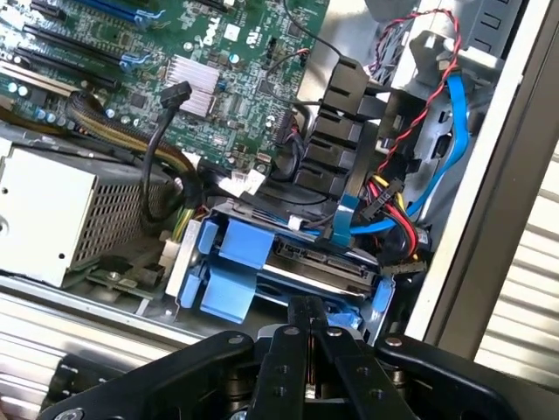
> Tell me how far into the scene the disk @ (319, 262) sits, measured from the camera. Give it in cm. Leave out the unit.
20.2
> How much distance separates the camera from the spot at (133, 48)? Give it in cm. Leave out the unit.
31.4
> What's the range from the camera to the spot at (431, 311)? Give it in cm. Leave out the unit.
18.8
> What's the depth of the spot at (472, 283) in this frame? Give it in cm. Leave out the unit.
18.6
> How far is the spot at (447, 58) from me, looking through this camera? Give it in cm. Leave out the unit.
20.5
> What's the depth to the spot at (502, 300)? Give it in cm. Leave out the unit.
37.3
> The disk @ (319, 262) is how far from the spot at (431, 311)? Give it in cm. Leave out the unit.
6.7
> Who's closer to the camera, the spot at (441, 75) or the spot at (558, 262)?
spot at (441, 75)
